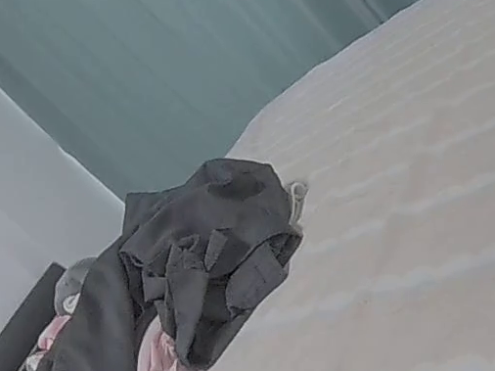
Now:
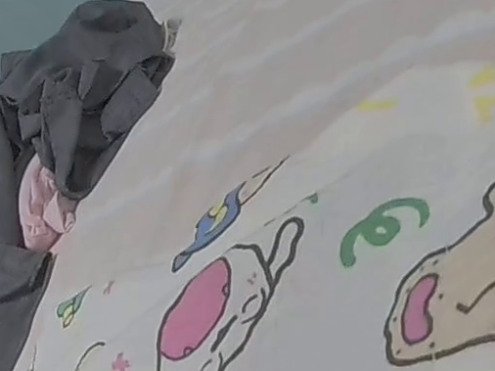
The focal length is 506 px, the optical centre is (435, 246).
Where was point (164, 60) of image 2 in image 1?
[292, 237]
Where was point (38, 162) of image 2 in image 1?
[159, 326]
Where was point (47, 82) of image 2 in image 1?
[173, 248]
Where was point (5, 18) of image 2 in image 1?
[128, 124]
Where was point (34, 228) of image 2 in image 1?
out of view
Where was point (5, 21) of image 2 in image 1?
[128, 127]
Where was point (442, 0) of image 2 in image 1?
out of view
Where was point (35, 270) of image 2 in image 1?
out of view
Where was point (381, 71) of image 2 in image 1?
out of view
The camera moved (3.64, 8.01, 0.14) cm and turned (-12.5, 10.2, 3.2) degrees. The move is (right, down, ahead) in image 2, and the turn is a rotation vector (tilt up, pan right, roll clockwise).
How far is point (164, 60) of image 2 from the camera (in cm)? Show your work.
In image 1: (292, 237)
Lens distortion: too large to triangulate
Depth ~ 44.5 cm
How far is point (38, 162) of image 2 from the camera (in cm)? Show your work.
In image 1: (159, 326)
Lens distortion: too large to triangulate
Depth ~ 40.6 cm
